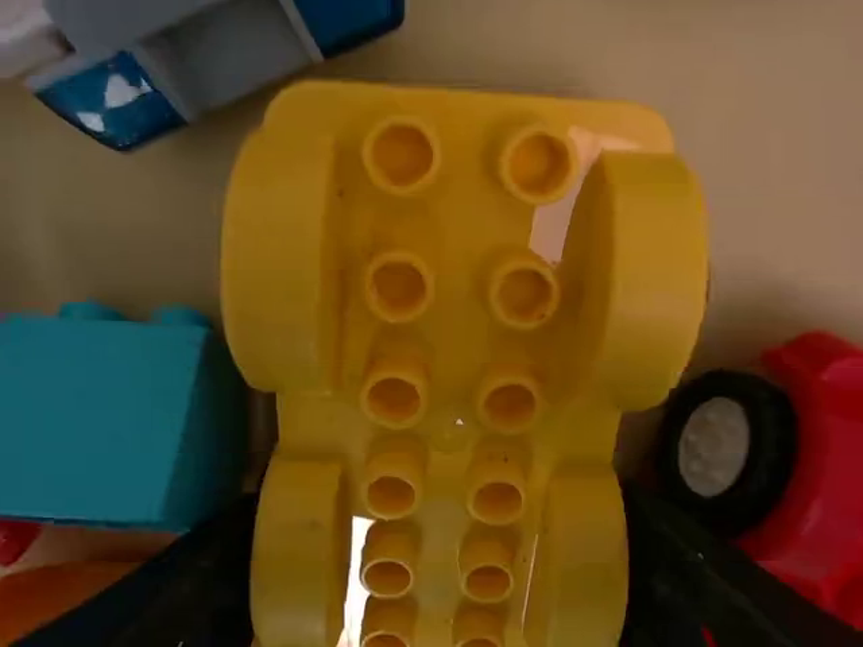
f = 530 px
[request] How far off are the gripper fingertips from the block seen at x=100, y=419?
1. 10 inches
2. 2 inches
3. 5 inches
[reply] 2. 2 inches
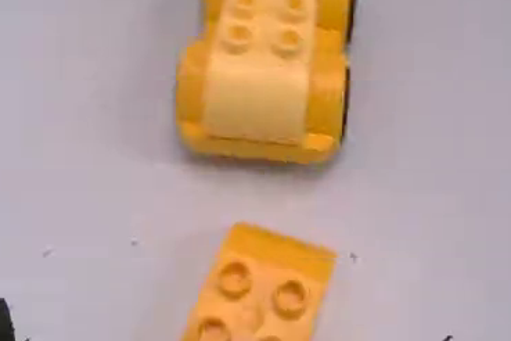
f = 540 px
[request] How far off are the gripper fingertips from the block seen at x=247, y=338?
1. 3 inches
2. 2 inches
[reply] 2. 2 inches
